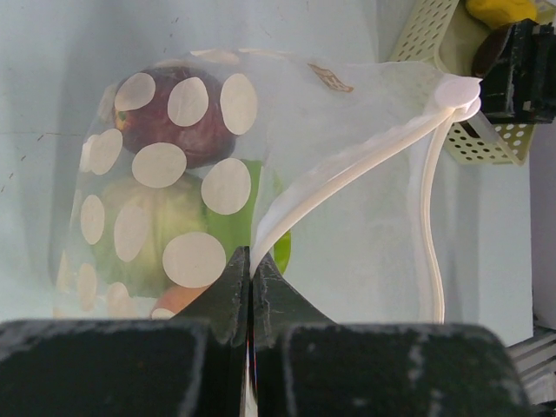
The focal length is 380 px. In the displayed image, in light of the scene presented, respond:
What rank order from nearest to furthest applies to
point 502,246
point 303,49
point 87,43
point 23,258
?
point 23,258 → point 87,43 → point 303,49 → point 502,246

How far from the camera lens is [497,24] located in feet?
1.87

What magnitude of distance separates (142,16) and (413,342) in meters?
0.35

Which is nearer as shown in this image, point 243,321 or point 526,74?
point 243,321

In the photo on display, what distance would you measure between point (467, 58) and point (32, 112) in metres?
0.57

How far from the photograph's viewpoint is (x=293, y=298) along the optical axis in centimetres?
9.3

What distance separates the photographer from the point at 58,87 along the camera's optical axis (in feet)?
0.91

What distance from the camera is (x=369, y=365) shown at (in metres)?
0.03

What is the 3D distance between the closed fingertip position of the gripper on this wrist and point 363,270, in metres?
0.33

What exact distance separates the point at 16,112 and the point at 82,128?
0.149 feet

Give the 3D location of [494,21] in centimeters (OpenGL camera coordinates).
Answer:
(31.9, 27.6, -56.5)

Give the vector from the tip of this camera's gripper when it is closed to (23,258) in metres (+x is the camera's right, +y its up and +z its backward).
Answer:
(-0.180, -0.018, -0.118)

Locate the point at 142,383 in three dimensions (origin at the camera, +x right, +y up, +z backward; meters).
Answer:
(-0.011, -0.015, -0.030)

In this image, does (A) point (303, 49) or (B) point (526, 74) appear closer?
(A) point (303, 49)

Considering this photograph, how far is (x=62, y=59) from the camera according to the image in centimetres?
28.0

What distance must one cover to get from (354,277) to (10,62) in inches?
15.31

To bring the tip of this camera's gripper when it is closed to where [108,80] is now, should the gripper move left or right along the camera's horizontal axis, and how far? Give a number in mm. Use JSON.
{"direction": "left", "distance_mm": 130}

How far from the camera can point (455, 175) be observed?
555 millimetres

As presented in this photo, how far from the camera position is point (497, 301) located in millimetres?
614

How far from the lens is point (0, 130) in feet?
0.85

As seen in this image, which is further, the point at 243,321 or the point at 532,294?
the point at 532,294

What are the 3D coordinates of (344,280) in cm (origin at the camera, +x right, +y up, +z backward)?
(7.6, -8.3, -43.8)

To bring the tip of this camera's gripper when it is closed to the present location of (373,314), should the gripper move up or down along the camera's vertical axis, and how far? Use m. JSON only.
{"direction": "down", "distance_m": 0.110}

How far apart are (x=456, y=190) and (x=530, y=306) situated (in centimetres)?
29.0

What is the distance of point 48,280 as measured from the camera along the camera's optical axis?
0.27 metres

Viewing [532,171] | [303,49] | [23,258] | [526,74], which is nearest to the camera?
[23,258]

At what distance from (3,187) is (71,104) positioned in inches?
3.14
